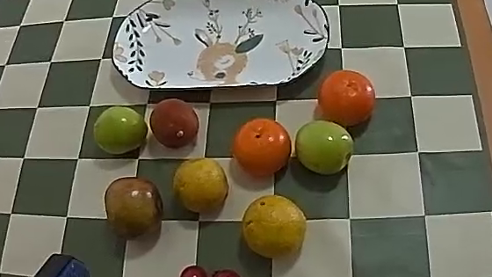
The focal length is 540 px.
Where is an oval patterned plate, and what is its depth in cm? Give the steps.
Pixel: (260, 37)
Endpoints: (114, 44), (328, 34)
Size in the image = √((328 − 114)² + (44 − 34)²) = 214 px
Real size ≈ 28.0 cm
Depth = focal length × real size ÷ size in the image = 540 × 28.0 ÷ 214 = 70.7 cm
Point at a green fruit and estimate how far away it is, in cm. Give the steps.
Pixel: (323, 144)
Endpoints: (296, 134), (349, 158)
Size in the image = √((349 − 296)² + (158 − 134)²) = 58 px
Real size ≈ 6.1 cm
Depth = focal length × real size ÷ size in the image = 540 × 6.1 ÷ 58 = 56.8 cm
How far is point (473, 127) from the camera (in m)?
0.615
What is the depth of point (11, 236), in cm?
55.5
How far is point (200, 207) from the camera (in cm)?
54.7
